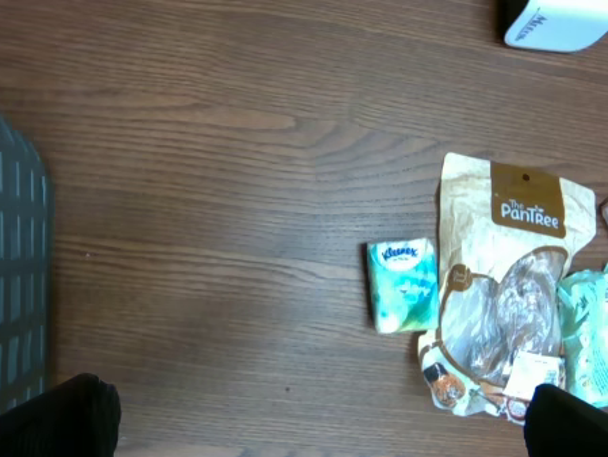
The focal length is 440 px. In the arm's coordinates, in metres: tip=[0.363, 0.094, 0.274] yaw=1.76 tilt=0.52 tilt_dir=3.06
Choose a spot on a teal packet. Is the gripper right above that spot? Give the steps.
Teal packet: at (605, 380)
Going straight down, the gripper lands at: (265, 299)
Offset right in the image ≈ 0.300 m
Offset up in the image ≈ -0.071 m
Image right, in the arm's axes = (cos(yaw), sin(yaw)) = (cos(1.76), sin(1.76)) = (-0.188, 0.982)
Image up, in the arm's axes = (-sin(yaw), cos(yaw)) = (-0.982, -0.188)
Move = offset right · image right + offset up · image up = 0.300 · (-0.188, 0.982) + (-0.071) · (-0.982, -0.188) = (0.013, 0.308) m
Goal = tip + move = (0.363, 0.094) + (0.013, 0.308) = (0.376, 0.402) m
Distance to move = √(0.013² + 0.308²) = 0.308 m
Lined up (within 0.02 m)? 0.308 ≥ 0.02, so no
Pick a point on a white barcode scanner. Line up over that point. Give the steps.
White barcode scanner: at (561, 26)
Going straight down, the gripper lands at: (265, 299)
Offset right in the image ≈ 0.252 m
Offset up in the image ≈ 0.239 m
Image right, in the arm's axes = (cos(yaw), sin(yaw)) = (cos(1.76), sin(1.76)) = (-0.188, 0.982)
Image up, in the arm's axes = (-sin(yaw), cos(yaw)) = (-0.982, -0.188)
Move = offset right · image right + offset up · image up = 0.252 · (-0.188, 0.982) + 0.239 · (-0.982, -0.188) = (-0.282, 0.203) m
Goal = tip + move = (0.363, 0.094) + (-0.282, 0.203) = (0.081, 0.297) m
Distance to move = √((-0.282)² + 0.203²) = 0.347 m
Lined up already (within 0.02 m)? 0.347 ≥ 0.02, so no
